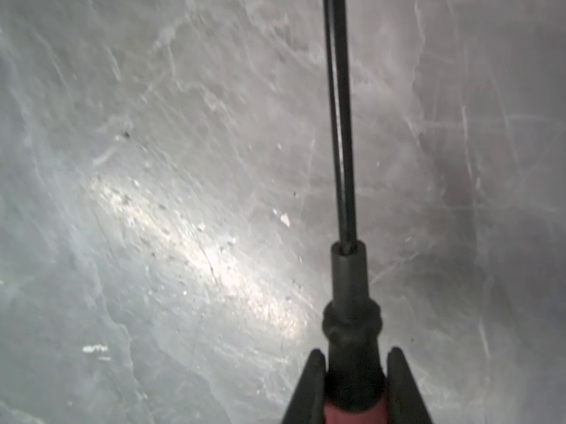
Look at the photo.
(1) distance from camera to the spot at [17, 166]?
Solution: approx. 16.3 centimeters
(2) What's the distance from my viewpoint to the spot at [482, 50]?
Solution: approx. 12.5 centimeters
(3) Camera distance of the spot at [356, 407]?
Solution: approx. 7.3 centimeters
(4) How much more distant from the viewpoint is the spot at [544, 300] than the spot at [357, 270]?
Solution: approx. 6.6 centimeters
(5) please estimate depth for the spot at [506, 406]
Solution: approx. 14.8 centimeters
